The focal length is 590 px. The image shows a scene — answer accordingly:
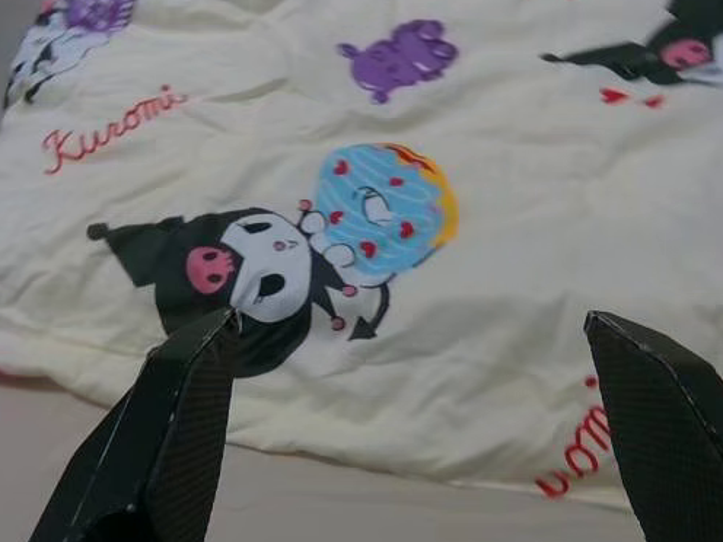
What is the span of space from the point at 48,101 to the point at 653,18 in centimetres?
58.0

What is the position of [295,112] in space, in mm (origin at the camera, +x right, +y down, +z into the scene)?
(-59, -141, 533)

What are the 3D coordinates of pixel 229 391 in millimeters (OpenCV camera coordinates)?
(-23, 21, 105)

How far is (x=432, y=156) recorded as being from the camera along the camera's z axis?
49.4cm

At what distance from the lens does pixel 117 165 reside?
0.525 meters

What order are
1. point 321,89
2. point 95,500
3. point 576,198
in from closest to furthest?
point 95,500, point 576,198, point 321,89

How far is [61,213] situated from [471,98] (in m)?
0.363

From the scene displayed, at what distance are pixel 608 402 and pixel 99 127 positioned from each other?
0.547m

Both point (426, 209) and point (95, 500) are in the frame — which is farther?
point (426, 209)

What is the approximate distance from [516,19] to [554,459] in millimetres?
412

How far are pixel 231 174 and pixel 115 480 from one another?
1.482 feet

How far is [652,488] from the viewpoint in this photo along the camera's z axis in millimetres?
88

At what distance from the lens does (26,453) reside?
444mm

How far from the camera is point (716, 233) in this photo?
40.3cm

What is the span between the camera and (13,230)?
49.7 cm

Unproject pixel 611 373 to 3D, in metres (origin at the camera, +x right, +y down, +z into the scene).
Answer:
(0.045, 0.018, 0.107)

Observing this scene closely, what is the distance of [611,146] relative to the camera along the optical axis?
1.556 feet

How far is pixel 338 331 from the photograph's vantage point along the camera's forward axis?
422 mm

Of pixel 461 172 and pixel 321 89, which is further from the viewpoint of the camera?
pixel 321 89

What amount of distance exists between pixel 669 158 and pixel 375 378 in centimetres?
28.1

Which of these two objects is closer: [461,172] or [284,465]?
[284,465]

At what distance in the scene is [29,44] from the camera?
0.642m

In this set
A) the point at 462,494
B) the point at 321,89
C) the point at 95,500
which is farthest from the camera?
the point at 321,89
